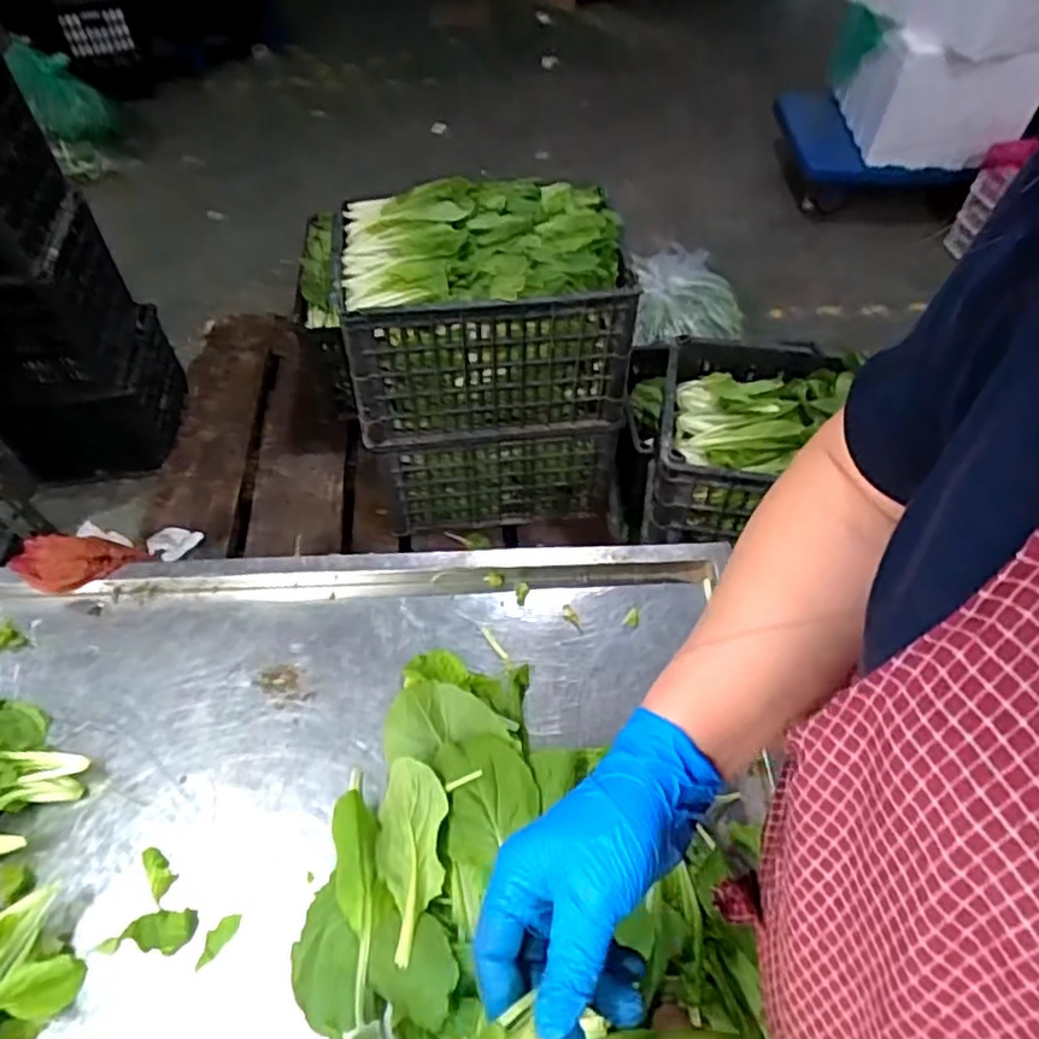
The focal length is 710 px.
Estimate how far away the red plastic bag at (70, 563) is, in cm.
61.9
